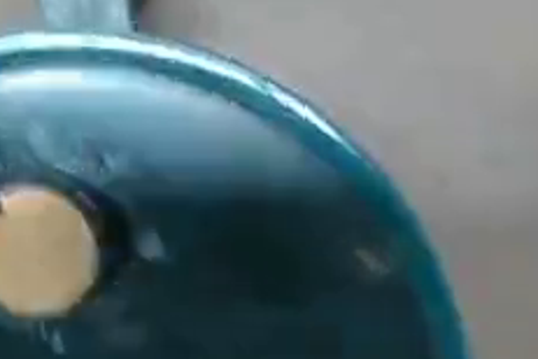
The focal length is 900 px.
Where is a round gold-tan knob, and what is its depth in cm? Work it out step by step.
Pixel: (31, 241)
Opposite edges: (32, 185), (32, 315)
Apparent size = 315 - 185 = 130 px
Actual size ≈ 3.1 cm
Distance from the camera = focal length * actual size / apparent size = 900 * 3.1 / 130 = 21.5 cm
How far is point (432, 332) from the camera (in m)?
0.236
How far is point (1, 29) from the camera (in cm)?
47.9
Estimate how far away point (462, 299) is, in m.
0.496
